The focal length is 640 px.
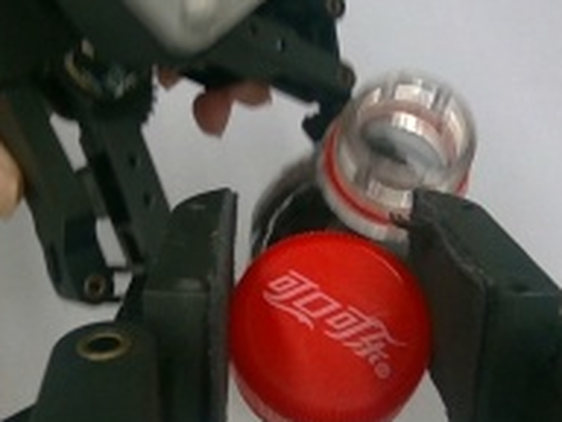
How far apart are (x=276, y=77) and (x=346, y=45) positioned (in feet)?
0.637

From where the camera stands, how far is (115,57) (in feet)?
0.475

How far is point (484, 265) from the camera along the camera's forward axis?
80 millimetres

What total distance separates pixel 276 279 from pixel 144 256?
0.075 meters

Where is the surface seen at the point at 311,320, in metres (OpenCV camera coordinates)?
(0.004, 0.015, 0.089)

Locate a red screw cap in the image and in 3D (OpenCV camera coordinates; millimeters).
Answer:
(326, 335), at (6, 17, 88)

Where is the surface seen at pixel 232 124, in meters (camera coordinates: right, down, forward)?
(-0.027, -0.048, 0.352)

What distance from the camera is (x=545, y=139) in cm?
35.4

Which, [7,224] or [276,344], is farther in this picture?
[7,224]

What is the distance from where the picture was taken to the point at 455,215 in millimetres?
95

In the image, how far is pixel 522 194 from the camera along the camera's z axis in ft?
1.113

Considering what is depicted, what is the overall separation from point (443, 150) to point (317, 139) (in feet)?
0.274

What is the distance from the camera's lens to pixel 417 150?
0.131 meters

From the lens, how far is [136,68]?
151 mm

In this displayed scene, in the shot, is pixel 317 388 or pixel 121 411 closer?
pixel 121 411

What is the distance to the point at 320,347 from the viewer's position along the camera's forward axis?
0.288 ft

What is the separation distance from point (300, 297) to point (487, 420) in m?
0.029

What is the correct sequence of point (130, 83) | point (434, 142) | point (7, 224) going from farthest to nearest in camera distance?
point (7, 224)
point (130, 83)
point (434, 142)
